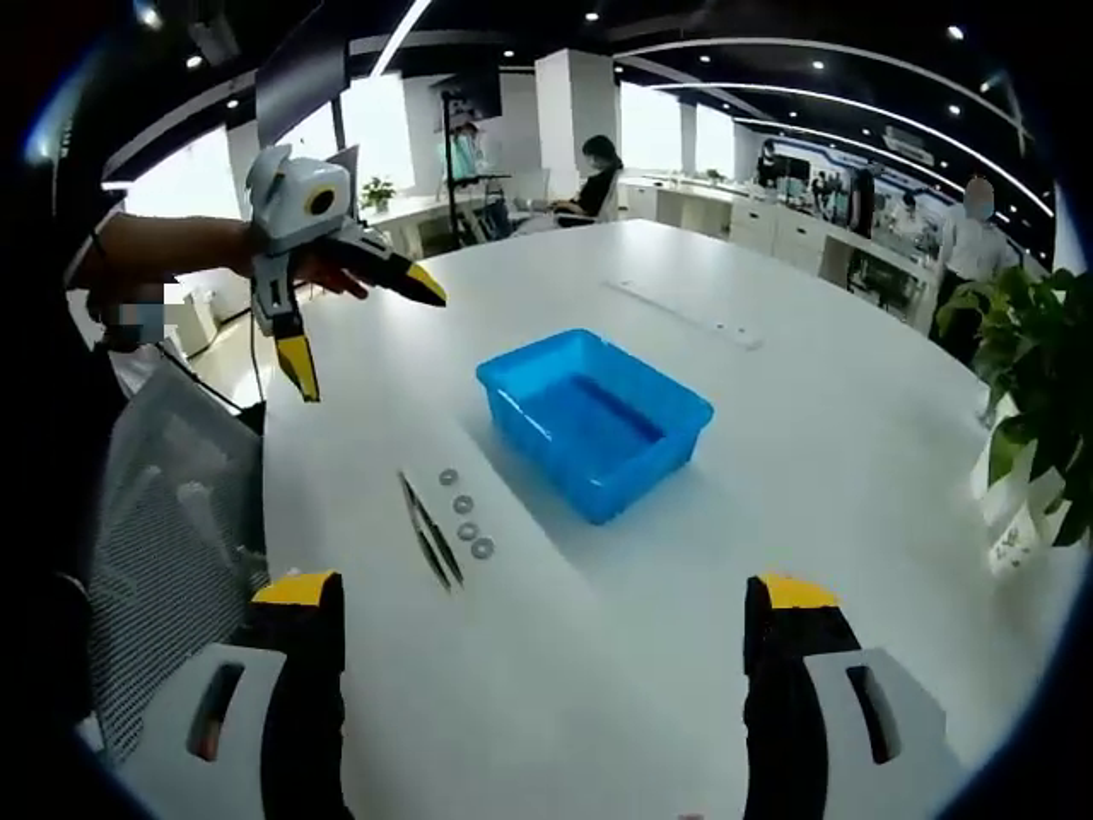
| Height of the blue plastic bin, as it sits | 54 millimeters. |
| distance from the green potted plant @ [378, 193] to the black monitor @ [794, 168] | 4590 millimeters. |
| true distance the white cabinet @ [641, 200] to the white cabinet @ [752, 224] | 1268 millimeters. |
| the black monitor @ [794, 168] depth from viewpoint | 2807 millimeters. |
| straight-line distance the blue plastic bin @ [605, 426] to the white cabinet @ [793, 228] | 2462 millimeters. |
